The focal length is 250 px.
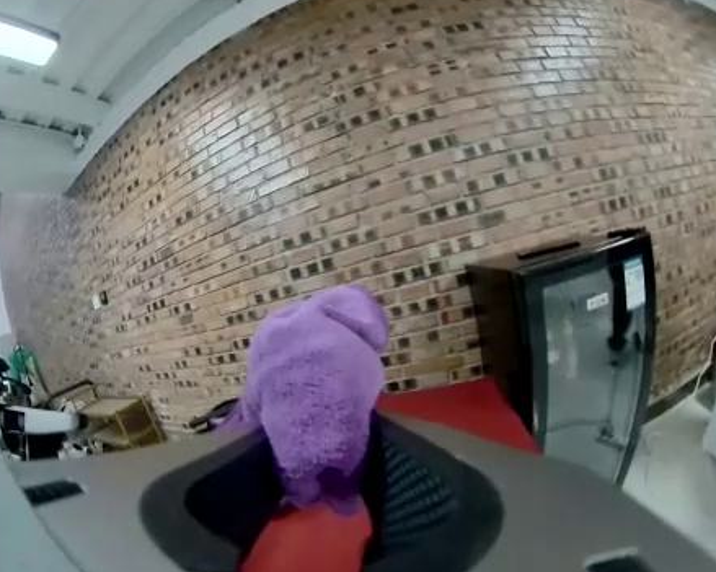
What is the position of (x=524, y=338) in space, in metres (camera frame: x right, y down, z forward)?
(0.357, 0.109, 0.479)

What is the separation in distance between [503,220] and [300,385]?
0.956 m

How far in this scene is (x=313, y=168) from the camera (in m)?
0.885

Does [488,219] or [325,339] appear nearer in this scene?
[325,339]

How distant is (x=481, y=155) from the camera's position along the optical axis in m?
0.800

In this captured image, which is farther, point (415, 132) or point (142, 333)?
point (142, 333)

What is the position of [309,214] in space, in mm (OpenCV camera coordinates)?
(-185, -280, 914)

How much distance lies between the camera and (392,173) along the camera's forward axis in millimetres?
851

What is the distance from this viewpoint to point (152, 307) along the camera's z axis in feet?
3.636

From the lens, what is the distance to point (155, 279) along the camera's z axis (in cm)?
107.9

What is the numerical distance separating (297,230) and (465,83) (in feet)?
2.881

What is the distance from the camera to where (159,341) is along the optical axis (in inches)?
44.71

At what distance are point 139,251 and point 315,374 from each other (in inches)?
62.97

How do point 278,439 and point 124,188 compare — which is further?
point 124,188

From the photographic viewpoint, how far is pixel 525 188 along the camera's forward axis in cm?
79.4

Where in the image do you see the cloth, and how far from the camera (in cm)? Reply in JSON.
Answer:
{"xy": [317, 393], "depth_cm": 8.2}

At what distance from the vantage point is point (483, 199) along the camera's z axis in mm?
823

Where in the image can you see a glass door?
[589,347]

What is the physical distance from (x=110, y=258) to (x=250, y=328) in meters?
1.205
